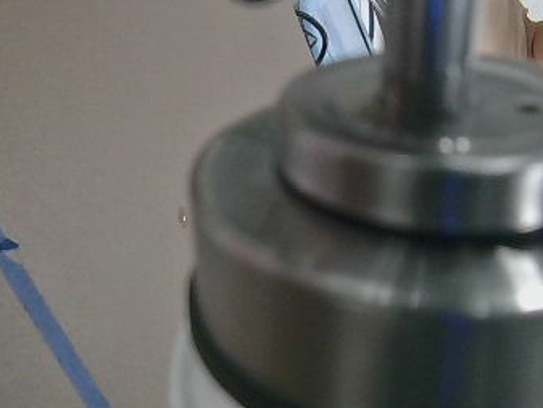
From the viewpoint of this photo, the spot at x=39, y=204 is twelve inches away.
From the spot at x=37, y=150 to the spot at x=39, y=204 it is one inch.
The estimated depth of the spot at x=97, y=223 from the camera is thirteen inches.
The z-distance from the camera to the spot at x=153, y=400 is thirteen inches.
